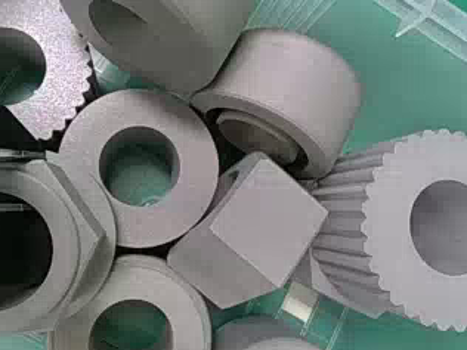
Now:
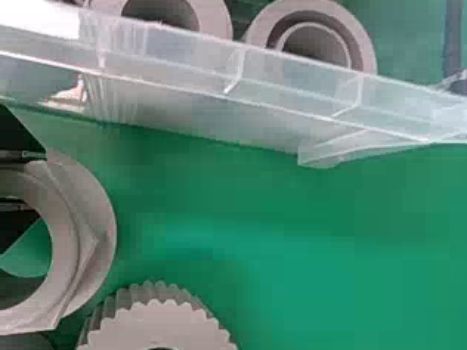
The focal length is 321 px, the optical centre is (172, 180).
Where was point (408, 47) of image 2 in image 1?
out of view
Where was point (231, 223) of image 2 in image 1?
out of view
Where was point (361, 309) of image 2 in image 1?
out of view
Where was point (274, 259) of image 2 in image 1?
out of view
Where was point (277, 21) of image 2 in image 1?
out of view
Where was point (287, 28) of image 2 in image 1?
out of view
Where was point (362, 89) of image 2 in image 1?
out of view
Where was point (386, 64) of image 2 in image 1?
out of view
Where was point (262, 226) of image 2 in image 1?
out of view
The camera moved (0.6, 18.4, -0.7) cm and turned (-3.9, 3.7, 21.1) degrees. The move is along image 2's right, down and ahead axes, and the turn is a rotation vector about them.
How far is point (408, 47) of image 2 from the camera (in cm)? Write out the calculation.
In image 1: out of view, so can't triangulate
Depth by eye ≈ 21.0 cm
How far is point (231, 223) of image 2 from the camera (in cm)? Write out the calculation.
In image 1: out of view, so can't triangulate
Depth by eye ≈ 25.2 cm
